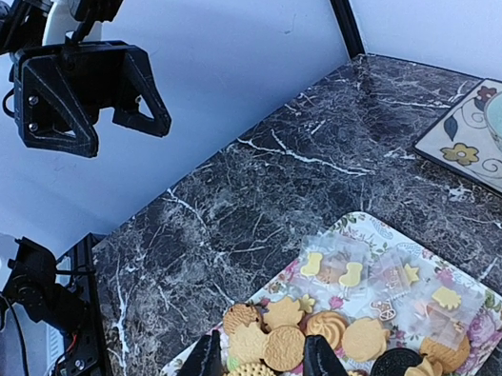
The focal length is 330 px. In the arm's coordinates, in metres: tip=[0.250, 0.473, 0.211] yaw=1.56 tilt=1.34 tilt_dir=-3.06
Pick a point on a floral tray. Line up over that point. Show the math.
Floral tray: at (490, 325)
Where the gripper would land: below the image
Error right in the image ≈ 0.130 m
Error up in the image ≈ 0.046 m
Image right, in the arm's axes = (cos(yaw), sin(yaw)) = (cos(1.56), sin(1.56)) = (0.011, 1.000)
Image up, in the arm's axes = (-sin(yaw), cos(yaw)) = (-1.000, 0.011)
Move = error right · image right + error up · image up = 0.130 · (0.011, 1.000) + 0.046 · (-1.000, 0.011) = (-0.045, 0.131) m
New position = tip + move = (0.250, 0.473) + (-0.045, 0.131) = (0.205, 0.604) m
Distance to move = √((-0.045)² + 0.131²) = 0.139 m
Lined up already (within 0.02 m)? 0.139 ≥ 0.02, so no
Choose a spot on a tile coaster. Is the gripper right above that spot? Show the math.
Tile coaster: at (457, 142)
Where the gripper would land: below the image
Error right in the image ≈ 0.198 m
Error up in the image ≈ 0.277 m
Image right, in the arm's axes = (cos(yaw), sin(yaw)) = (cos(1.56), sin(1.56)) = (0.011, 1.000)
Image up, in the arm's axes = (-sin(yaw), cos(yaw)) = (-1.000, 0.011)
Move = error right · image right + error up · image up = 0.198 · (0.011, 1.000) + 0.277 · (-1.000, 0.011) = (-0.275, 0.201) m
New position = tip + move = (0.250, 0.473) + (-0.275, 0.201) = (-0.025, 0.674) m
Distance to move = √((-0.275)² + 0.201²) = 0.341 m
Lined up (within 0.02 m)? 0.341 ≥ 0.02, so no
